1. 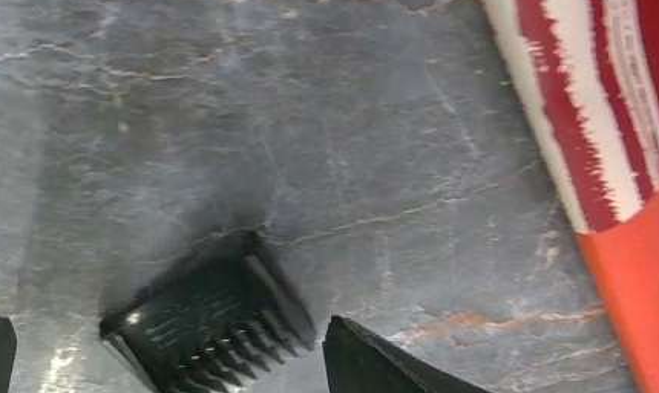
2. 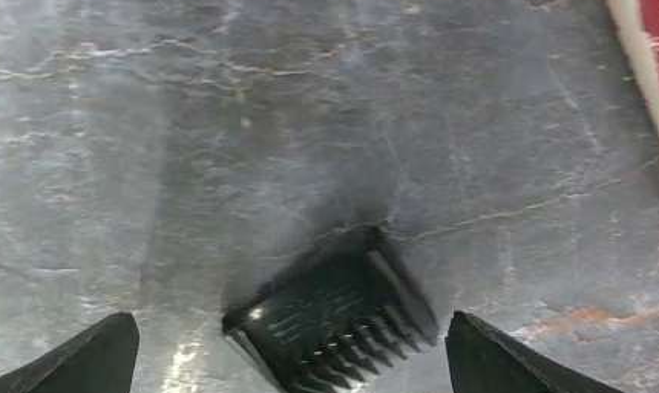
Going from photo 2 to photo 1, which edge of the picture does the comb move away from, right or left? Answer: Right.
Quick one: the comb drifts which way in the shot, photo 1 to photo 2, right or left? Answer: Right.
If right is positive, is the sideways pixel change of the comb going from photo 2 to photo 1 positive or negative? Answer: Negative.
